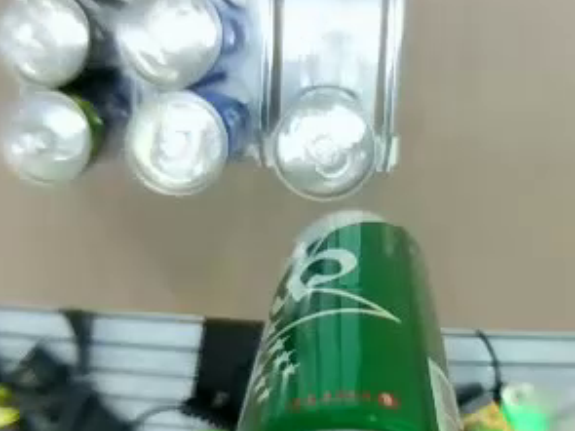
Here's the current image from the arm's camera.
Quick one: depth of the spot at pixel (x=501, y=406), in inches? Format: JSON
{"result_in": 26}
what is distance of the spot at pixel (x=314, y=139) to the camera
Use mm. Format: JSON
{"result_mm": 341}
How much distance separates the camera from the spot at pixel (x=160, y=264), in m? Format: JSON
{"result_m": 0.52}
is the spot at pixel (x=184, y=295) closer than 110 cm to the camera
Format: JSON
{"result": true}
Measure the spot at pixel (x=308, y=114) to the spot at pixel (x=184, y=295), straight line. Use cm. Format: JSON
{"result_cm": 23}
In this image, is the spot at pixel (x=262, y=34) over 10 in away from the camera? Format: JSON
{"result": true}
